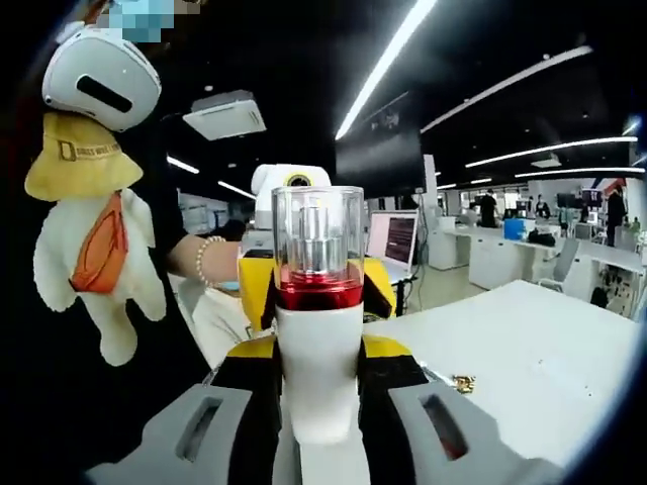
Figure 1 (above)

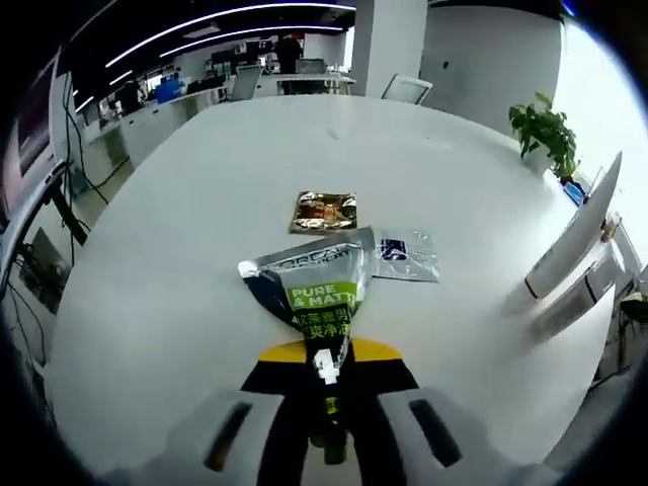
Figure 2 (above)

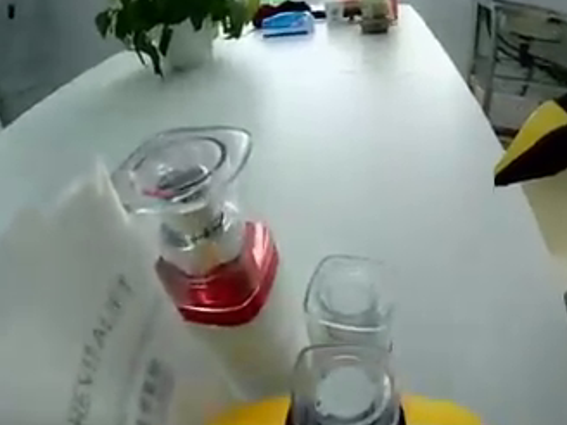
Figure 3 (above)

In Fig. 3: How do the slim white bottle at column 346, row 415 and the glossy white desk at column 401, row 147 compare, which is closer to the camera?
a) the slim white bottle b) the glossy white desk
a
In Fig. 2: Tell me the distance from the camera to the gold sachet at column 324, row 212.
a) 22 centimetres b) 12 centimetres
a
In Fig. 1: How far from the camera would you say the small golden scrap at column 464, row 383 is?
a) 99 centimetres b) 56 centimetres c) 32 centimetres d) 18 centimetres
c
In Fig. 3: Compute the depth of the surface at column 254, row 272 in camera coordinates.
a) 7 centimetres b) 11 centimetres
b
